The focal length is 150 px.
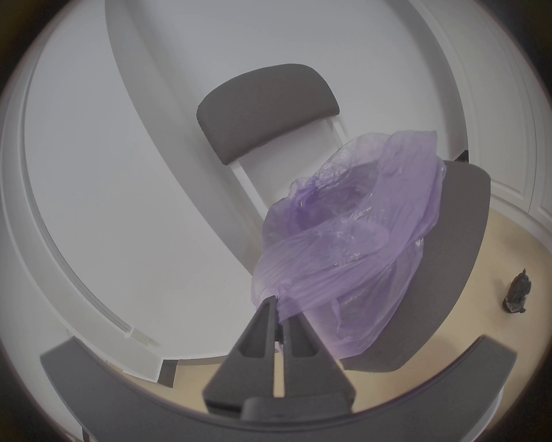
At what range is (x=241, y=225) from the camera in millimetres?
383

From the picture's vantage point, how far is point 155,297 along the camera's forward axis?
289mm

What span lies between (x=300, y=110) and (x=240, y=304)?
518 mm

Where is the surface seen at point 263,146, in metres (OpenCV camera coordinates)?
(-0.040, -0.240, 0.448)

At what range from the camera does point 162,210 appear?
21.3 centimetres

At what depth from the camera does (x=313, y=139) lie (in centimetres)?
45.7

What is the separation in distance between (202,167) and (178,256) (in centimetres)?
20.6

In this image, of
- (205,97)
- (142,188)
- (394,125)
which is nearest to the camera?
(142,188)

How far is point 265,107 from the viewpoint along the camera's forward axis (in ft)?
1.03

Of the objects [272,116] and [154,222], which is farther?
[272,116]

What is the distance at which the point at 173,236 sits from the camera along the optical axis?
0.23 meters

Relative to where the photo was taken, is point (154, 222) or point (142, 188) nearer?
point (142, 188)

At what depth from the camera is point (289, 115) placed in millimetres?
336

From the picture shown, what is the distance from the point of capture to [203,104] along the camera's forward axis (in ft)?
0.93

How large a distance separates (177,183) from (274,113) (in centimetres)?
28.9

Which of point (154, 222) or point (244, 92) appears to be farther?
point (244, 92)

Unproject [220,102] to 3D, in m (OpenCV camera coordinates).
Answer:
(-0.135, -0.288, 0.286)

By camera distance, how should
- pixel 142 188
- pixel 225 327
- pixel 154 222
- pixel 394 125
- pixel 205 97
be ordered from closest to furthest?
1. pixel 142 188
2. pixel 154 222
3. pixel 205 97
4. pixel 225 327
5. pixel 394 125

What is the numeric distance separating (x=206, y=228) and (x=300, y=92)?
42.0cm

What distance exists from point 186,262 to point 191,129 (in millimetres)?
379

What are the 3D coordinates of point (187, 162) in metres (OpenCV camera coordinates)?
(-0.175, -0.116, 0.255)

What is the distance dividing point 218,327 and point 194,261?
0.24 m

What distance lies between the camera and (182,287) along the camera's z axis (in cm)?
28.2
